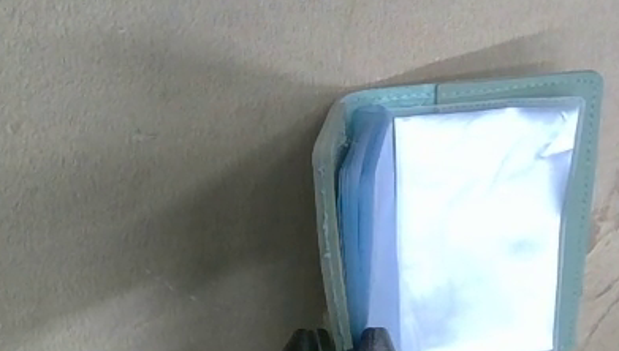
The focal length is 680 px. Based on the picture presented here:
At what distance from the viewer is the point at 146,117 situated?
165 mm

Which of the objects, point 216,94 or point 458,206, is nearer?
point 216,94

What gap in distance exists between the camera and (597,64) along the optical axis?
24.9 cm

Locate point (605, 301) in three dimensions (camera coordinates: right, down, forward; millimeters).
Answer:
(131, 56, 286)

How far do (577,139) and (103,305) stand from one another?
14.8cm

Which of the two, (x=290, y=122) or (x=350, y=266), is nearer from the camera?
(x=350, y=266)

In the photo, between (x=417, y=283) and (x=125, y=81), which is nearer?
(x=125, y=81)

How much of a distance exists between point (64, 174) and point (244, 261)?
0.171 ft

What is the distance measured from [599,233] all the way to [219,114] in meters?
0.178

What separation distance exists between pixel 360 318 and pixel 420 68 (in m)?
0.092

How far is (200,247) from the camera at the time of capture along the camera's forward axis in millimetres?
178

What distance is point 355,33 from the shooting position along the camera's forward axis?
0.190 metres

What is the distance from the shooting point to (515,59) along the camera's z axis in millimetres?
225

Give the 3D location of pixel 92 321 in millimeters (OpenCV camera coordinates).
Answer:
(-52, 35, 167)

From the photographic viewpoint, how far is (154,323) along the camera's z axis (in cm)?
17.6

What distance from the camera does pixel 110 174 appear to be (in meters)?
0.163

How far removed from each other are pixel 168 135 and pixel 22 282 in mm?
46

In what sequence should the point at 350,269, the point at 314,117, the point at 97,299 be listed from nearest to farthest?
the point at 350,269 → the point at 97,299 → the point at 314,117

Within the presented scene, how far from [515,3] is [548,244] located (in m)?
0.079

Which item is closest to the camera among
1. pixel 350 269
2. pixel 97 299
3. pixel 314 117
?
pixel 350 269

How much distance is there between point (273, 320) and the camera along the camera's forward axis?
195 millimetres

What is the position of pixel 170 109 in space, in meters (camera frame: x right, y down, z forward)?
(-0.032, -0.015, 0.167)

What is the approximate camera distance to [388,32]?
0.642 ft
